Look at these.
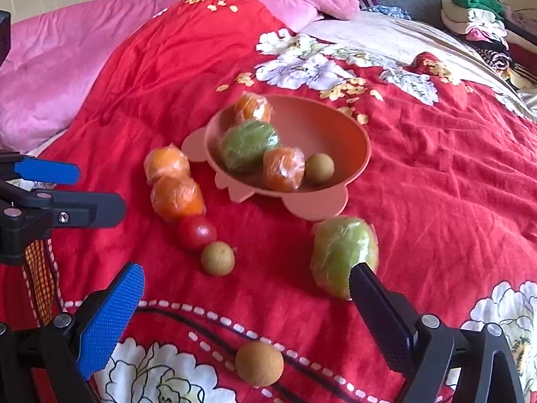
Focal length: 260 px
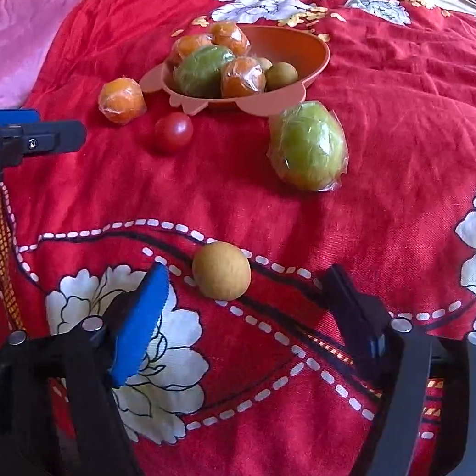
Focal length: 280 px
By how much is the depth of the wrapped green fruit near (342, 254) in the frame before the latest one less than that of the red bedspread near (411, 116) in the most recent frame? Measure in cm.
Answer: 2.7 cm
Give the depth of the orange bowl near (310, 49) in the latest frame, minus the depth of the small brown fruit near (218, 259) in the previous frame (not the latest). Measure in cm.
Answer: 6.3 cm
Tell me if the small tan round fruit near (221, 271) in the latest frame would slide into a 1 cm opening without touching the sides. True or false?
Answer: False
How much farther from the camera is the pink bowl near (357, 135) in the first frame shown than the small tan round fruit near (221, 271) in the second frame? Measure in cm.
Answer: 10.6 cm
